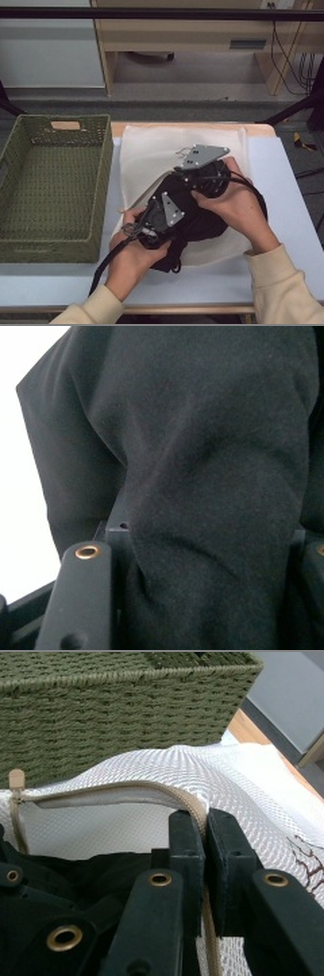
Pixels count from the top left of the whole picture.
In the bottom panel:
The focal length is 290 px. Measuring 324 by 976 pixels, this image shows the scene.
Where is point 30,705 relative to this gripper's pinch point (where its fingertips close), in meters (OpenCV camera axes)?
(-0.114, -0.090, 0.116)

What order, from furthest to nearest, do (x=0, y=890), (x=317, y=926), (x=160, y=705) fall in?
(x=160, y=705) > (x=0, y=890) > (x=317, y=926)

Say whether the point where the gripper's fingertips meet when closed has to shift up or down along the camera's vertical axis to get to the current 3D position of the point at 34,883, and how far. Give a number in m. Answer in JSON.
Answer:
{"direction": "down", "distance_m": 0.025}

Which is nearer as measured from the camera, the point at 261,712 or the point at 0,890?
the point at 0,890

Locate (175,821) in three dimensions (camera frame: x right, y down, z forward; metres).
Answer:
(0.005, 0.003, 0.103)

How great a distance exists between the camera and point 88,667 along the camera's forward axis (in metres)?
0.44

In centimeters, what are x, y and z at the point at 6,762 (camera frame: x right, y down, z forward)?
(-13.5, -4.5, 25.9)

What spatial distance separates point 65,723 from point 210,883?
0.22 meters

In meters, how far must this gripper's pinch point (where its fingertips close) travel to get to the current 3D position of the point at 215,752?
0.30

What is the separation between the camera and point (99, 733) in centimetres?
28.8

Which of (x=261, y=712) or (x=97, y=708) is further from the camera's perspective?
(x=261, y=712)

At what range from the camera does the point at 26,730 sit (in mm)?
244

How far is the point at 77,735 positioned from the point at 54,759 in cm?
3.4

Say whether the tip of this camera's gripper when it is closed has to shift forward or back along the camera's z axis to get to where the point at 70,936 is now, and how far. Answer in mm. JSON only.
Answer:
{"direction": "back", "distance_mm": 53}

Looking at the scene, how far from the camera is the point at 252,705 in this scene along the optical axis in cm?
158.3

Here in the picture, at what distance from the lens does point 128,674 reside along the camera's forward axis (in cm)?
25.0

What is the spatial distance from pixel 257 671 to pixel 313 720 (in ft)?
3.94

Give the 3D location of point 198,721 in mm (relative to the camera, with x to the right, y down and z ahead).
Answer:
(46, -113, 356)

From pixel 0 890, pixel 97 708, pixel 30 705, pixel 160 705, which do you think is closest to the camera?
pixel 0 890

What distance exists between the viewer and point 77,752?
29.4 centimetres

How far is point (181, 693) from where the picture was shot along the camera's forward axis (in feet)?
0.99

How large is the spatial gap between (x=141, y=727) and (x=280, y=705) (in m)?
1.37

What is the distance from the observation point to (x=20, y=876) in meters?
0.12

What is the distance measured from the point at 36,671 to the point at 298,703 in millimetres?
1315

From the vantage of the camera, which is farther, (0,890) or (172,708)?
(172,708)

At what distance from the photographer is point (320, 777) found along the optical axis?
146.7 cm

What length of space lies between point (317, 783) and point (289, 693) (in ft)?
1.52
